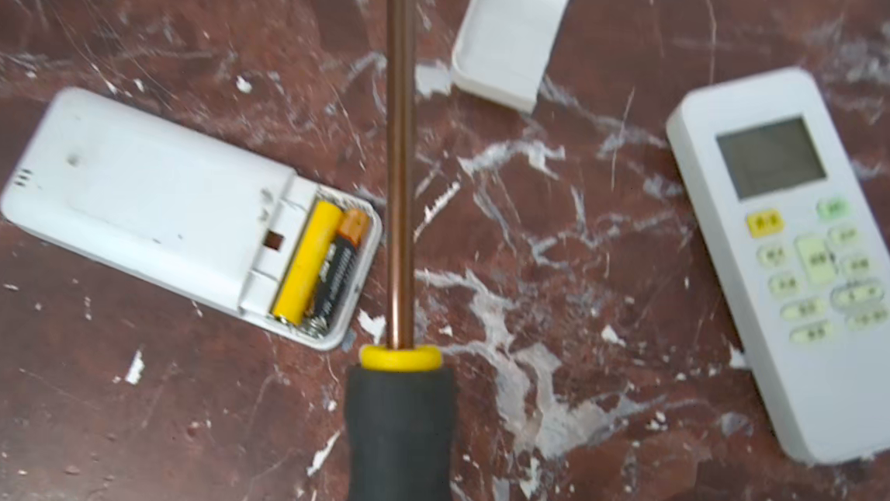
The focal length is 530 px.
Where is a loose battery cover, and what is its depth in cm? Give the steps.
Position in the image: (512, 27)
Opposite edges: (463, 16), (551, 46)
Size in pixels = sqrt((551 - 463)^2 + (46 - 16)^2) = 93 px
Actual size ≈ 3.9 cm
Distance from the camera = focal length * actual size / size in pixels = 530 * 3.9 / 93 = 22.2 cm
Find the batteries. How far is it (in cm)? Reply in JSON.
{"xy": [318, 262], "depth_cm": 18.8}
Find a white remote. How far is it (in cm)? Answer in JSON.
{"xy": [149, 193], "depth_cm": 18.6}
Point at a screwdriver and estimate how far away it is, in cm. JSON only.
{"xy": [396, 460], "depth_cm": 8.0}
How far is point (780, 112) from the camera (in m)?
0.197
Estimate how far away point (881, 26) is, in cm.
22.5
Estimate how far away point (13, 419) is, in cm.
18.8
